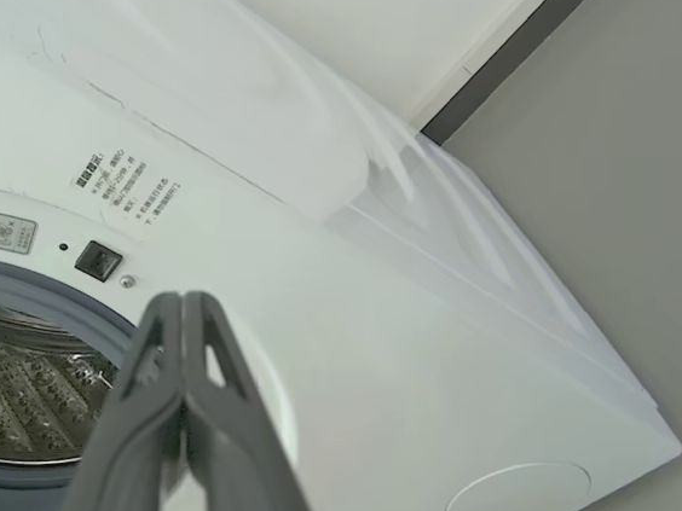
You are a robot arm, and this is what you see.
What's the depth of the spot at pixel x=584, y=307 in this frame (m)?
0.702 m
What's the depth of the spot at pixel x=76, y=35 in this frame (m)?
0.296 m
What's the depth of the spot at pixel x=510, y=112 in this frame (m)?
0.935 m
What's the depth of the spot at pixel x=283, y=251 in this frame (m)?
0.338 m
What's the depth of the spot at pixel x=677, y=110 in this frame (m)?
0.733 m
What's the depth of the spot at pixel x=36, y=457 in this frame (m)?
0.587 m
